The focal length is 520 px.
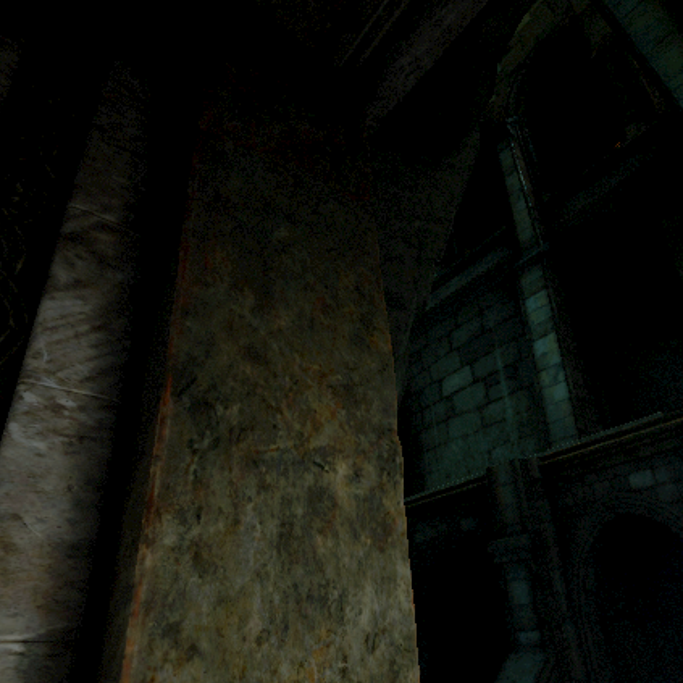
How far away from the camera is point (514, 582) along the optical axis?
7212 mm

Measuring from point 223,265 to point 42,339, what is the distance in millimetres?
417

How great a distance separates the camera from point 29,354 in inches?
42.5

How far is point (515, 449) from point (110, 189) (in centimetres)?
1136

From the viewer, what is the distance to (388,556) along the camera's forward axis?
3.63 ft

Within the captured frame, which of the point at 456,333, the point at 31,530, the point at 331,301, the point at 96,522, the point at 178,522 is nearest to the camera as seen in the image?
the point at 178,522

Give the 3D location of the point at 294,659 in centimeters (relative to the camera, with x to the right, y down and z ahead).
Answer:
(-8, 57, 88)

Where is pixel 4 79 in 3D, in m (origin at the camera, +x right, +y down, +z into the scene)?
(-0.85, -0.65, 1.35)

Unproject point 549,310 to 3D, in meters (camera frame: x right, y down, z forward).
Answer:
(4.41, -0.61, 11.04)

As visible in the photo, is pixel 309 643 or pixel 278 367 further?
pixel 278 367

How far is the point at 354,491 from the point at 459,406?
12.5 meters

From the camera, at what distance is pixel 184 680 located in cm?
77

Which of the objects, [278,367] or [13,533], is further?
[278,367]

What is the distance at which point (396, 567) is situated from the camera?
1106 mm

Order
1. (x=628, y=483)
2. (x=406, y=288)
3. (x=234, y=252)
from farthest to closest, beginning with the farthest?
(x=628, y=483) > (x=406, y=288) > (x=234, y=252)

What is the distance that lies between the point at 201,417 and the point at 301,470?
9.4 inches

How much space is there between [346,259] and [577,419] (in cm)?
927

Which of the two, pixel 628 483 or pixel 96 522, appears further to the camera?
pixel 628 483

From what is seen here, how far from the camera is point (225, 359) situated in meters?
1.08

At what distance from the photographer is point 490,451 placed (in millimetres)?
11977

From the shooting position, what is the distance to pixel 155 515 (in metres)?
0.85

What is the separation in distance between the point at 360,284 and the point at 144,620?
3.23ft

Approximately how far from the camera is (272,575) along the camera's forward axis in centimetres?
92
